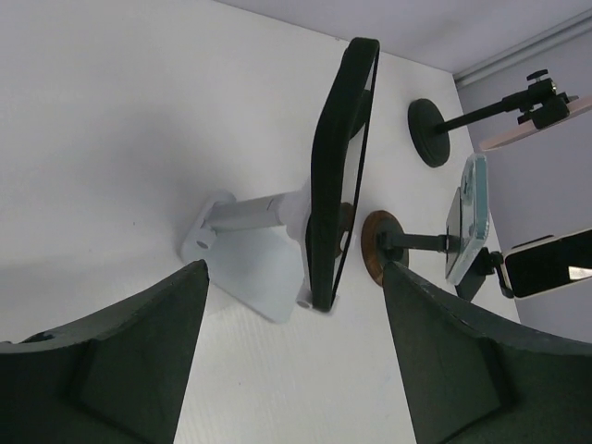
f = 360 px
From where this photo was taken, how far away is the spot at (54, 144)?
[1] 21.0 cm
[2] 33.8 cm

[1] 21.0 cm

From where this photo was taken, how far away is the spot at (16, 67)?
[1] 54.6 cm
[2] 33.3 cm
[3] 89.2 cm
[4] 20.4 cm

[4] 20.4 cm

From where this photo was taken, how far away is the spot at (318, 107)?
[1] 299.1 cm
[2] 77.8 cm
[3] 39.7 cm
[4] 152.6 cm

[3] 39.7 cm

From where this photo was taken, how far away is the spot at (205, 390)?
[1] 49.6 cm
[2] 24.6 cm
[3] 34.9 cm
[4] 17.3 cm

[2] 24.6 cm

